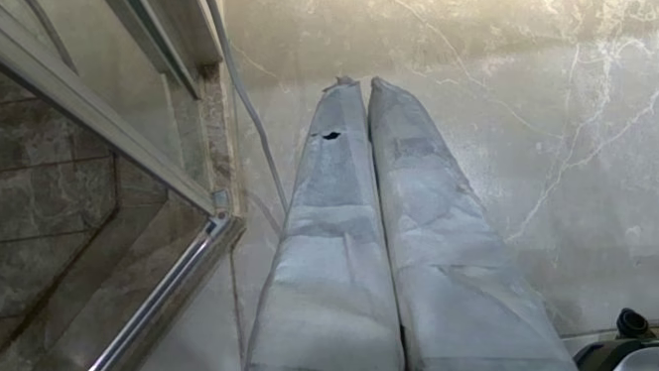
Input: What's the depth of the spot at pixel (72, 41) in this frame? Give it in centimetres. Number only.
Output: 30.0
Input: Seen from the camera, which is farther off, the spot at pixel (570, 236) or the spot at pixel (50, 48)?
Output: spot at pixel (570, 236)
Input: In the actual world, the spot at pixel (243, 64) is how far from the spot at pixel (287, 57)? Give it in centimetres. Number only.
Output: 5.3
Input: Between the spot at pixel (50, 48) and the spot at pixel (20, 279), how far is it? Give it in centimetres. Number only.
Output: 46.9
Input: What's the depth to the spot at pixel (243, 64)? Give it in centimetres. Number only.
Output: 75.3
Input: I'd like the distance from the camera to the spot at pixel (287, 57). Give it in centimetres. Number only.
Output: 75.5
